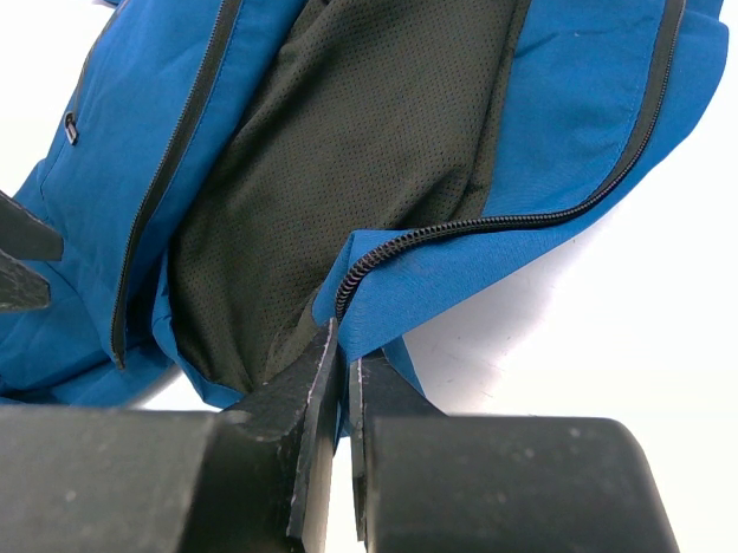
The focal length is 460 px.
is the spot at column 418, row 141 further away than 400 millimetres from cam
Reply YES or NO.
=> NO
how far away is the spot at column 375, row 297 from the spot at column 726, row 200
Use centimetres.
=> around 19.5 centimetres
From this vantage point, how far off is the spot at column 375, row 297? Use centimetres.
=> around 13.5 centimetres
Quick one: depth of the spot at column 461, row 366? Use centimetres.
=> around 22.9 centimetres
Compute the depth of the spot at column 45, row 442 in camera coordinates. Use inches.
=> around 1.3 inches
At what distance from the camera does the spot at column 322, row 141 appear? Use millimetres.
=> around 227 millimetres
